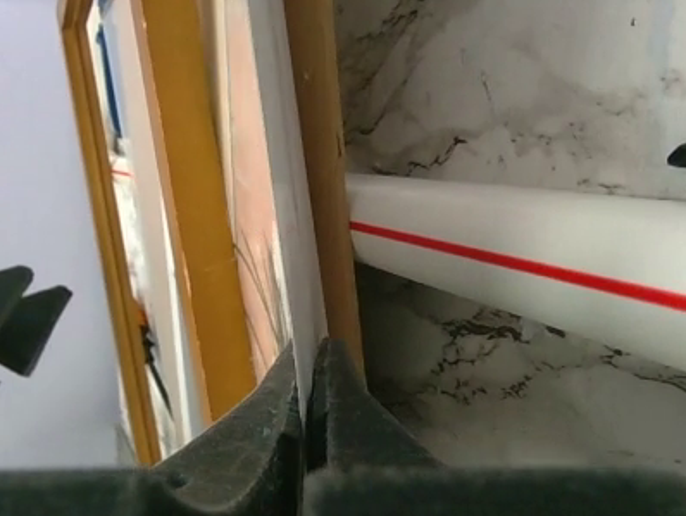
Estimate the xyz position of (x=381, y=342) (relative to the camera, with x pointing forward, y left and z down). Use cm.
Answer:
(22.1, -1.3, 2.8)

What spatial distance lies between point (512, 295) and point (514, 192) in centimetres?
2.0

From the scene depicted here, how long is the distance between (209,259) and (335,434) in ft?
0.592

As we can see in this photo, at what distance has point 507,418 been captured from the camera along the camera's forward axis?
16.7 cm

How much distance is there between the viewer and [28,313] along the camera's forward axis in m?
0.548

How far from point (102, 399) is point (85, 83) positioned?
477mm

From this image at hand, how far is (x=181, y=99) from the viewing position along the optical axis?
9.90 inches

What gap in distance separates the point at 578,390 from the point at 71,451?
865 millimetres

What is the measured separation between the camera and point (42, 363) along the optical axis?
0.845 m

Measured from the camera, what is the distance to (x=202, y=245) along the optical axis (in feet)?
0.849

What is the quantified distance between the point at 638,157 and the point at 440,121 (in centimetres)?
6.6

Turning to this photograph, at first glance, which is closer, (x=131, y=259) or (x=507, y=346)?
(x=507, y=346)

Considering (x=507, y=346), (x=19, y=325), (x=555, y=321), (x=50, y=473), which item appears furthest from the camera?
(x=19, y=325)

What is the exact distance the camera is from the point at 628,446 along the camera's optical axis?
134mm

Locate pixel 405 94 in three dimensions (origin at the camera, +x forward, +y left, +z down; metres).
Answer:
(0.197, -0.018, -0.048)

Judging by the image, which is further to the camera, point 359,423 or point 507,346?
point 507,346

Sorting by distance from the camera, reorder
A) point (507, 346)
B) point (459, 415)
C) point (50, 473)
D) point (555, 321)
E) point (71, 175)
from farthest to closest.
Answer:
point (71, 175)
point (459, 415)
point (507, 346)
point (555, 321)
point (50, 473)

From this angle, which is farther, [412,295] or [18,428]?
[18,428]

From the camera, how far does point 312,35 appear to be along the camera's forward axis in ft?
0.483

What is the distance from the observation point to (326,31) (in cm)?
14.8

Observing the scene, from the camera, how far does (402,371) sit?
212mm

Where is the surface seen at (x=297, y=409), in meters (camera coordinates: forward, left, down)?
(0.101, 0.007, 0.023)

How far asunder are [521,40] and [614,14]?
26 mm
